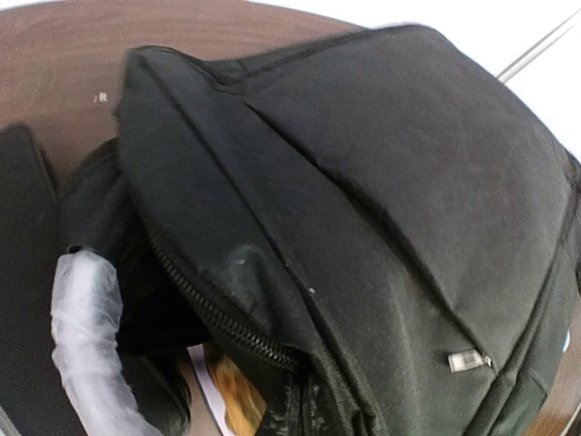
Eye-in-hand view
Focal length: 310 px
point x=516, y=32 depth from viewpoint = 45.3 cm
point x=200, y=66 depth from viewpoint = 24.2 cm
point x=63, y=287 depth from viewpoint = 10.8 cm
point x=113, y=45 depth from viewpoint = 22.0 cm
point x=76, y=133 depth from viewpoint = 18.3 cm
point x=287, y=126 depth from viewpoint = 21.8 cm
